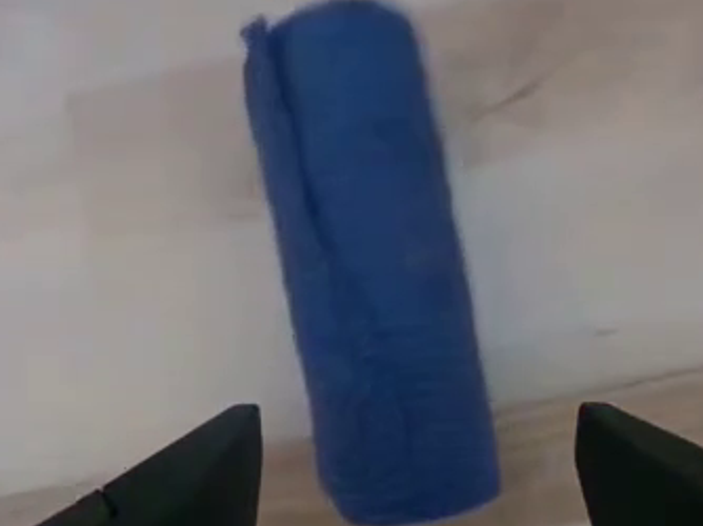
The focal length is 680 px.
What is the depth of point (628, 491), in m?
0.089
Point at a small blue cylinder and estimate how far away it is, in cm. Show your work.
Pixel: (373, 255)
Edges: (319, 2), (421, 523)
Size in the image = sqrt((421 - 319)^2 + (523 - 2)^2) = 531 px
Real size ≈ 10.9 cm
Distance from the camera = focal length * real size / size in the image = 680 * 10.9 / 531 = 14.0 cm
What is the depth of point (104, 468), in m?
0.170
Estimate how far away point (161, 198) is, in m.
0.178
